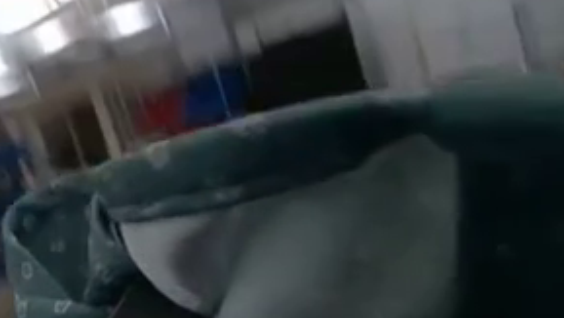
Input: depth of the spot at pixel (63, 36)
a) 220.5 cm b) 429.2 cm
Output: b)
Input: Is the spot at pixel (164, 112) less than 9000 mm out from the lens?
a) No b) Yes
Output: b)
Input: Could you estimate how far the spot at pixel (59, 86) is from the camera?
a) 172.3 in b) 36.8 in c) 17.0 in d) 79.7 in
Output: a)
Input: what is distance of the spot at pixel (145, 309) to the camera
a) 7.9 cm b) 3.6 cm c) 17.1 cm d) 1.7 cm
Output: a)
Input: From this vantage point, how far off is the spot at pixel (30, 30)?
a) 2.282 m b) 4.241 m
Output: b)
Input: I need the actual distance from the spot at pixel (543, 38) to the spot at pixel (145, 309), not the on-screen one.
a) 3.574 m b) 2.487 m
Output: a)
